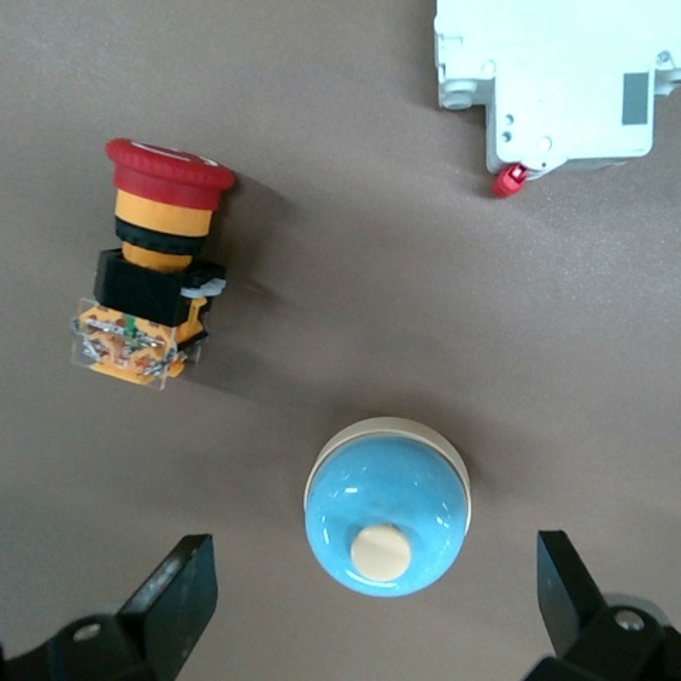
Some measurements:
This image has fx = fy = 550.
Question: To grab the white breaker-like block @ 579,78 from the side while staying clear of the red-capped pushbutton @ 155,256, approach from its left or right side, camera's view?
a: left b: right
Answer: b

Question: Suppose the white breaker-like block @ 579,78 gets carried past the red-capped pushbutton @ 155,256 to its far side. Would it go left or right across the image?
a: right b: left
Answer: b

